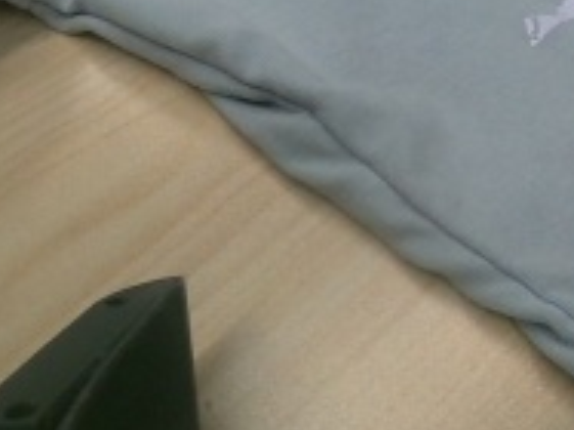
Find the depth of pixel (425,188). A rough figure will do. 12cm
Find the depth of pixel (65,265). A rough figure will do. 12cm
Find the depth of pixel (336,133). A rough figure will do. 13cm
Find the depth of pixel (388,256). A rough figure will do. 12cm
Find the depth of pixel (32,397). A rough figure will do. 7cm
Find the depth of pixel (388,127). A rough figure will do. 12cm
